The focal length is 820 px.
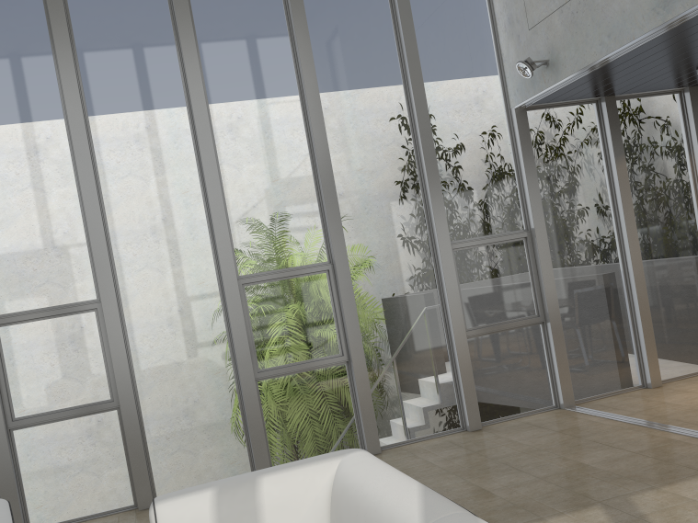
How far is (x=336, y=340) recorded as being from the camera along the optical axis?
673 centimetres

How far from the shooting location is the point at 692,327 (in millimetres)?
7589

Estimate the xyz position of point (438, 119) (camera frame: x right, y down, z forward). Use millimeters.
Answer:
(773, -1230, 7080)

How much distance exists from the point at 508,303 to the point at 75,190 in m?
3.68

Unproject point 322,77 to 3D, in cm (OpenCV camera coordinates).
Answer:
(-22, -152, 685)

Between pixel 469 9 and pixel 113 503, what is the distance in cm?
505

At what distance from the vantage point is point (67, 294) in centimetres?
624

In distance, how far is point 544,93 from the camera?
6681 mm

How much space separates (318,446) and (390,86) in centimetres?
308

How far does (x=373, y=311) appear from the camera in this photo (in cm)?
682

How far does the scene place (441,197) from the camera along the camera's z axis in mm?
6918

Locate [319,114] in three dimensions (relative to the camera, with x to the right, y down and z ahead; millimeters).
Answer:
(-236, -1193, 6700)

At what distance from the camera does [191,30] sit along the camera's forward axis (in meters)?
6.49

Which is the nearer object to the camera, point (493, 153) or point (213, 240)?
point (213, 240)

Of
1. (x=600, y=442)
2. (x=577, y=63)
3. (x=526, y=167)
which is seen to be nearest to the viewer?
(x=600, y=442)

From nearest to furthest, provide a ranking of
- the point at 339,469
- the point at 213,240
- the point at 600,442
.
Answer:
1. the point at 339,469
2. the point at 600,442
3. the point at 213,240

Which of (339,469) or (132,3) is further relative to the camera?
(132,3)

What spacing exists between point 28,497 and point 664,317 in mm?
5656

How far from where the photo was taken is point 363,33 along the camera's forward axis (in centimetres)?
696

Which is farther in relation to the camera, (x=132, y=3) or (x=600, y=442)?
(x=132, y=3)

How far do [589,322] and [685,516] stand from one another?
3476mm

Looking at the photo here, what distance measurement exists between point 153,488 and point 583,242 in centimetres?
426

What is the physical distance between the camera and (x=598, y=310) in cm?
735
